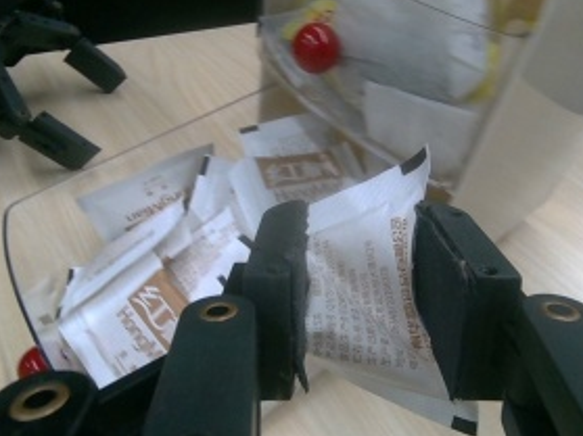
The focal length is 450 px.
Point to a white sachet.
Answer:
[362,270]

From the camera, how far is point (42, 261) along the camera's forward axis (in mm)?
243

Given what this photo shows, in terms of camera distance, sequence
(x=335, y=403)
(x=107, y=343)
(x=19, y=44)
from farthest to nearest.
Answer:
(x=19, y=44) → (x=335, y=403) → (x=107, y=343)

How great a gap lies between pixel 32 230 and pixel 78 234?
2.4 cm

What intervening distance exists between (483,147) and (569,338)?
103 mm

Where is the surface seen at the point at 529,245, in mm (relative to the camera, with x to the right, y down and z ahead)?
(161, 18, 296)

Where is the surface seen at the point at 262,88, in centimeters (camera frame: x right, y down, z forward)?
(-1.5, -6.9, 24.0)

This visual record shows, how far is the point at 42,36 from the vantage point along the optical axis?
0.33 m

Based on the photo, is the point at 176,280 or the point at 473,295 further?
the point at 176,280

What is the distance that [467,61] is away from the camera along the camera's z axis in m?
0.14

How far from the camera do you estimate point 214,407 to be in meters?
0.05

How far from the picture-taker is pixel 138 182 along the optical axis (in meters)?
0.22

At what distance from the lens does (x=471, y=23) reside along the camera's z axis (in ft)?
0.43

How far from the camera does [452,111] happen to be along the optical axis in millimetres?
145

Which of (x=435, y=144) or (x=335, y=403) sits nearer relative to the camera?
(x=435, y=144)

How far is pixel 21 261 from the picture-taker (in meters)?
0.24

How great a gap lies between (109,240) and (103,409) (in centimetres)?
18.2

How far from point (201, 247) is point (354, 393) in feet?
0.33
